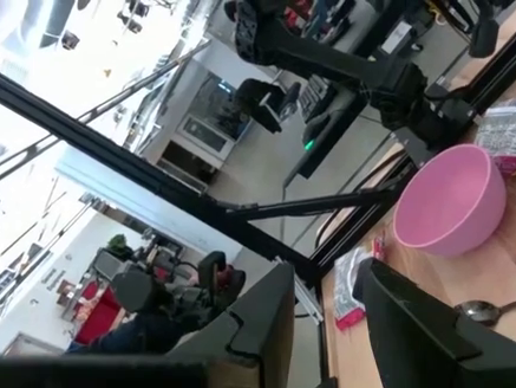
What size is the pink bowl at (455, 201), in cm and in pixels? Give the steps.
Actual size: about 14.3 cm
Opposite edges: (411, 246), (495, 162)
Size in the image = sqrt((495 - 411)^2 + (246 - 162)^2) = 119 px
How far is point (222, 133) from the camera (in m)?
4.929
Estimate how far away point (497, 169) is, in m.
0.438
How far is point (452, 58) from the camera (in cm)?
266.3
